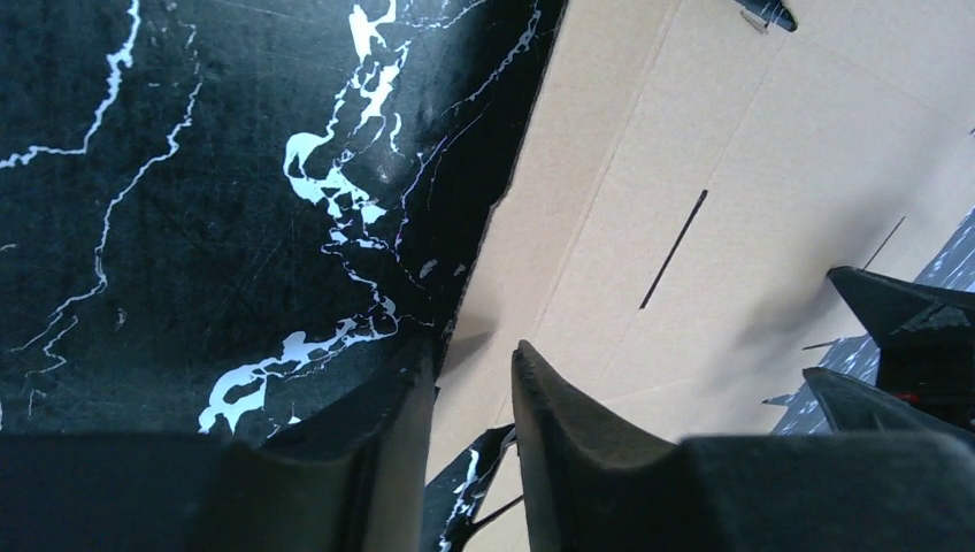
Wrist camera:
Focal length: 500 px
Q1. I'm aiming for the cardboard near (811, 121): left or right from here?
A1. right

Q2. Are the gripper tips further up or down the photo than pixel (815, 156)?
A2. down

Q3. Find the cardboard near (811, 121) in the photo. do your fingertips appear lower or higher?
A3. lower

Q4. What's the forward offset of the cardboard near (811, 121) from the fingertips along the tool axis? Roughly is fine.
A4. approximately 4 in

